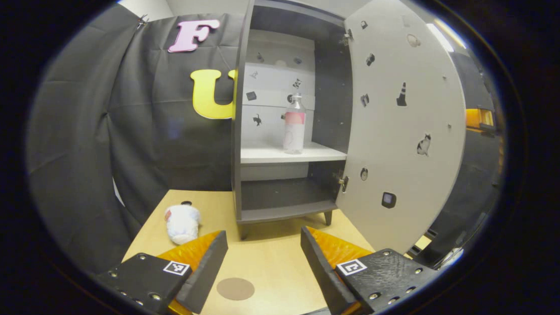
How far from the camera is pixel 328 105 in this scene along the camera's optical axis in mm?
642

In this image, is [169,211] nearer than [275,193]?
Yes

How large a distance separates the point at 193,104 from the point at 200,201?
0.61 meters

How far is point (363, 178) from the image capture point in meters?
0.45

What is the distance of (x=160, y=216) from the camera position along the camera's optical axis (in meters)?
0.56

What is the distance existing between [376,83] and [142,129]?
1.12 meters

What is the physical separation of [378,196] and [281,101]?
0.57 metres

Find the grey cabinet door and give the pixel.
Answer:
(403,119)

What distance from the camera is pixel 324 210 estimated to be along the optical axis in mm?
553

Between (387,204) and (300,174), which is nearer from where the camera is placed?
(387,204)

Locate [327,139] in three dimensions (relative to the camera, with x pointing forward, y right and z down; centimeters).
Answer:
(66.5, 20.7, -8.5)

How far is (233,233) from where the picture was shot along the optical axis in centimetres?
57.4

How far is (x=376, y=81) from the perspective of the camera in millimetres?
362

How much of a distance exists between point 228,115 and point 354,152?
25.76 inches

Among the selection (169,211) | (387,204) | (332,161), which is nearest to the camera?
(387,204)

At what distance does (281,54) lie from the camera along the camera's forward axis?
61.2 centimetres

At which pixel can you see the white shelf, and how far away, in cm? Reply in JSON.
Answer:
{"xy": [289, 154], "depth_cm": 48.7}

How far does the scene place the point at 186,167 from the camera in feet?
2.67

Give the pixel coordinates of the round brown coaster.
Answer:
(235,288)

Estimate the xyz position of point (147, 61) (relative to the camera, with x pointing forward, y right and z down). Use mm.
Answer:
(551, -806, -685)
